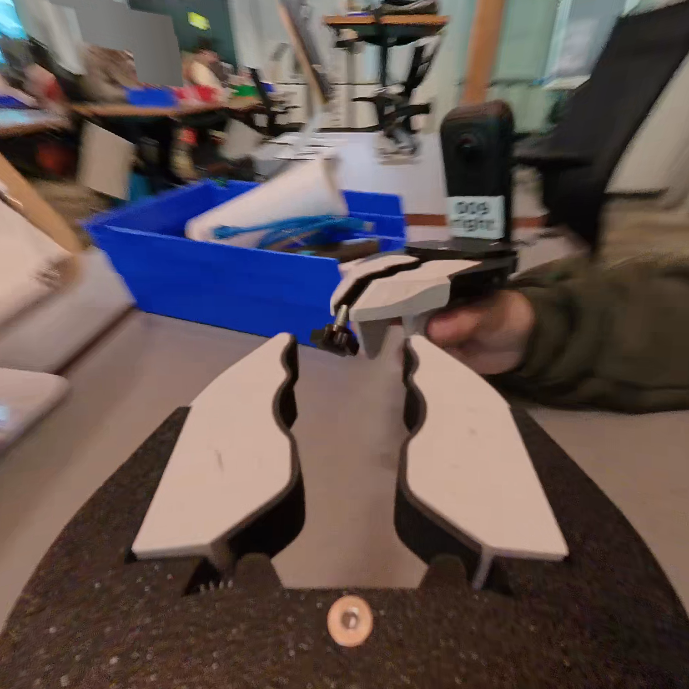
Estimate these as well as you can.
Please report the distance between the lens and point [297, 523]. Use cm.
It's about 7.4 cm away.

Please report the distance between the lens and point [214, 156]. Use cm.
It's about 82.8 cm away.

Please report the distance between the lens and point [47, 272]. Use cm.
It's about 27.8 cm away.

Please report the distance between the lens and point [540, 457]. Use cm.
It's about 7.6 cm away.

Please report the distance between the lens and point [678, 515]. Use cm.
It's about 21.5 cm away.

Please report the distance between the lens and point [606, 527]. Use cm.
It's about 6.1 cm away.

